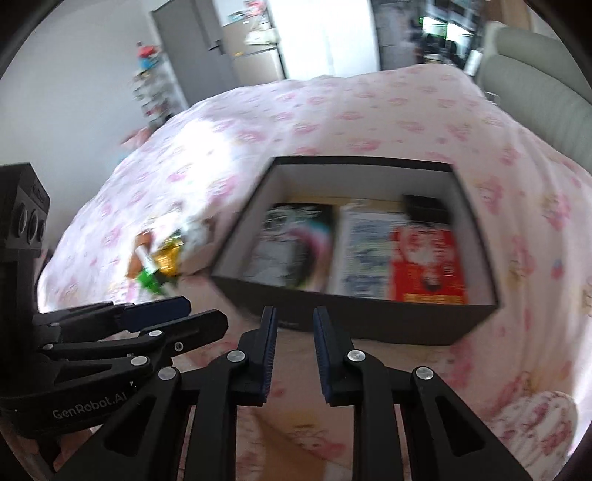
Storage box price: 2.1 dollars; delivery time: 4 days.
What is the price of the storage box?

The storage box costs 2.1 dollars.

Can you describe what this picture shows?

A black gripper points towards an open dark box holding a few flat printed items and a small black object, on a bed with a pink patterned cover, with some small colourful items to the left of the box.

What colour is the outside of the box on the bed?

The outside of the box is dark grey or black.

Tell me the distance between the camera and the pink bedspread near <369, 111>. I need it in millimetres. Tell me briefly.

605 millimetres.

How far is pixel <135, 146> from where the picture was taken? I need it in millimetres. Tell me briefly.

Depth: 1611 millimetres.

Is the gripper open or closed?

The gripper is open, with a gap between its two fingers.

